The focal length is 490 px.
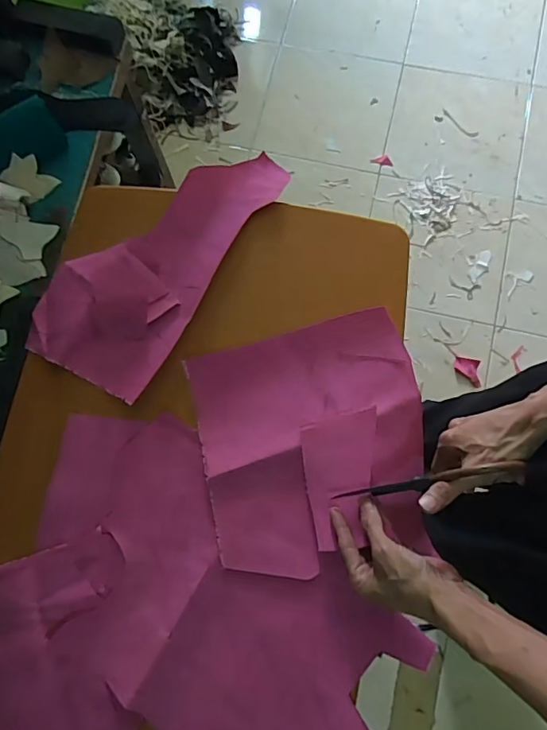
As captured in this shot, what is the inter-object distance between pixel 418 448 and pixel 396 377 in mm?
98

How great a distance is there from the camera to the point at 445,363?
1357mm

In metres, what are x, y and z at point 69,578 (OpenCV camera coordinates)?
(-0.239, 0.250, 0.574)

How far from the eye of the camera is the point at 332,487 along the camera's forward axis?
563 mm

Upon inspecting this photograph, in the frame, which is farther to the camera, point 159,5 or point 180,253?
point 159,5

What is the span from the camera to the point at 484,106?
1.529 metres

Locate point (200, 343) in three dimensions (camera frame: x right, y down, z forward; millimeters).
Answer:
(-96, -28, 644)

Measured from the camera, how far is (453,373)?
1.344 metres

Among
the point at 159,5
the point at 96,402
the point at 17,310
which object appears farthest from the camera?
the point at 159,5

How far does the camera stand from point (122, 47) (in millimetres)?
887

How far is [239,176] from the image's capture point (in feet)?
2.289

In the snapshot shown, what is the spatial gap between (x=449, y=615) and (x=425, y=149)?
143.5 centimetres

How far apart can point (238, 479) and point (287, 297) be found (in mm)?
248

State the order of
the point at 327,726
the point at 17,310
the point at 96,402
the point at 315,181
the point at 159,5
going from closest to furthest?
the point at 327,726 < the point at 96,402 < the point at 17,310 < the point at 315,181 < the point at 159,5

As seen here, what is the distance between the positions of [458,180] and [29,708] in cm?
158.0

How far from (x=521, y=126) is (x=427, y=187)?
0.352 metres

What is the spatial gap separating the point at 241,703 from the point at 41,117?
905mm

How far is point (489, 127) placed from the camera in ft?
4.991

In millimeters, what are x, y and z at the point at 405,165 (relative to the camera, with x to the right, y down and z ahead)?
(408, -617, 1508)

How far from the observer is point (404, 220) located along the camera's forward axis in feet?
4.850

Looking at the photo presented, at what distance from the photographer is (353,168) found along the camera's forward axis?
1.520m

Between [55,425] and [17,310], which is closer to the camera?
[55,425]

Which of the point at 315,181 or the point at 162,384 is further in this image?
the point at 315,181
